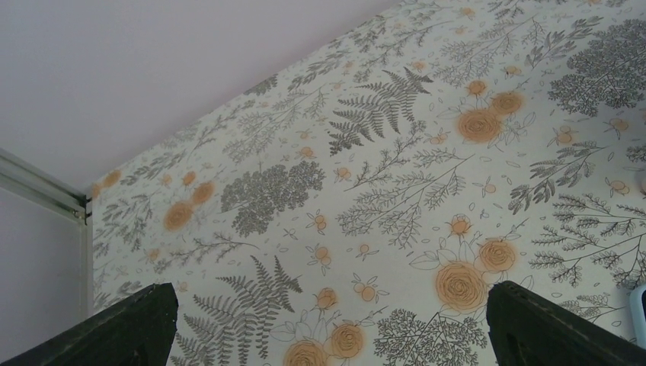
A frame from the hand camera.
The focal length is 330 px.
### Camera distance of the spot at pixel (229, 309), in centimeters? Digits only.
32

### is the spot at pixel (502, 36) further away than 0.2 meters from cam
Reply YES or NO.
YES.

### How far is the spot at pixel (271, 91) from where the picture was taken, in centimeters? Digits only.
48

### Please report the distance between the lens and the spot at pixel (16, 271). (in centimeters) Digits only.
38

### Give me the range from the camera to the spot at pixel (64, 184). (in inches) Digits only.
19

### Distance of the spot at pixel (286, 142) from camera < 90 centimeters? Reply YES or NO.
YES.

